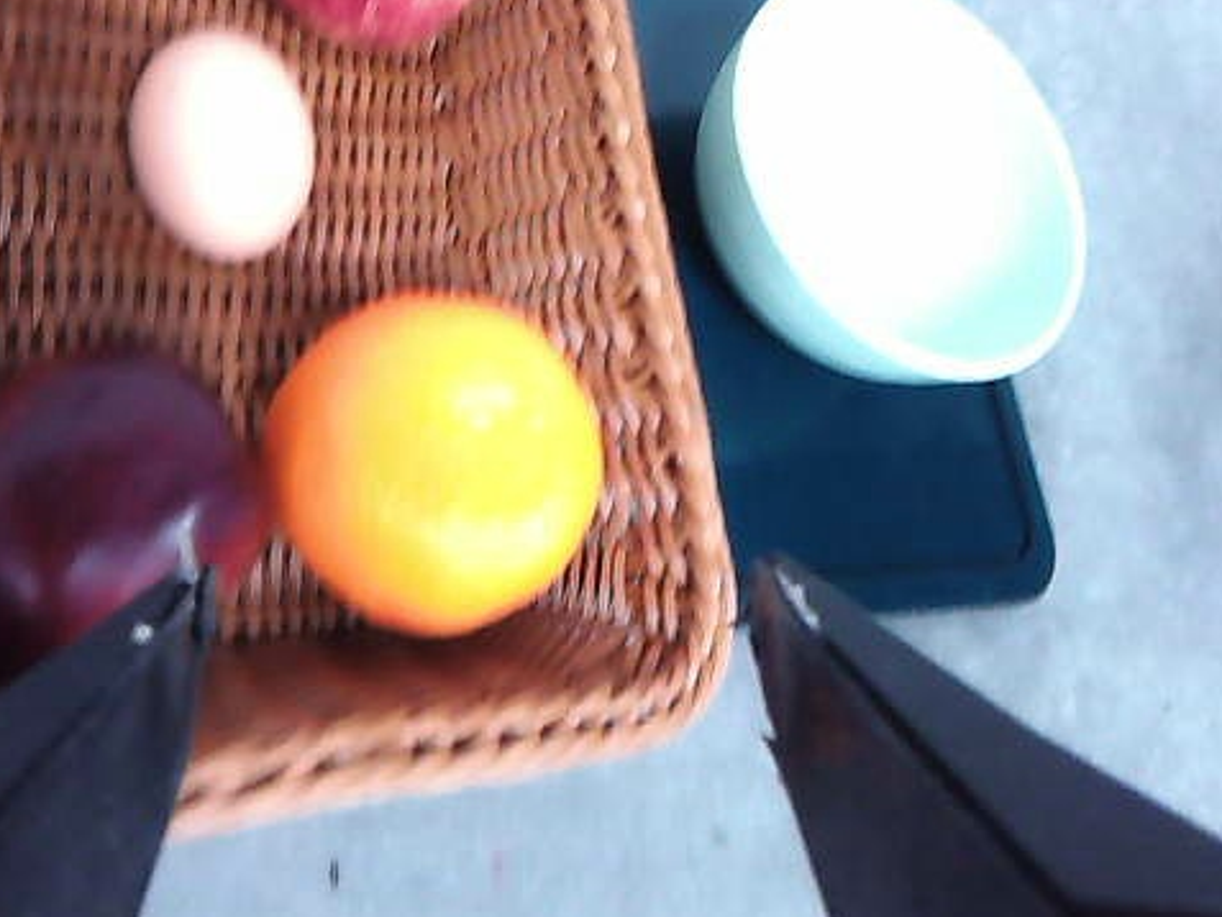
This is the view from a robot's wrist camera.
Prompt: If I flick the dark red apple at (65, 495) sideways toward whichever left-or-right border of the image is farthest, does it go right or left?
1. right 2. left
Response: 1.

Prompt: Tap the orange fruit at (429, 444) on its side nearest the dark red apple. Does it scoot left or right as the camera sees it?
1. left 2. right
Response: 2.

Prompt: If the camera pans steadily, which direction, right or left, keeps the egg at (219, 111) in view the longest?
1. right 2. left
Response: 2.

Prompt: From the camera's angle, does the orange fruit at (429, 444) head right if it's pushed away from the egg at (219, 111)?
1. yes 2. no
Response: 1.

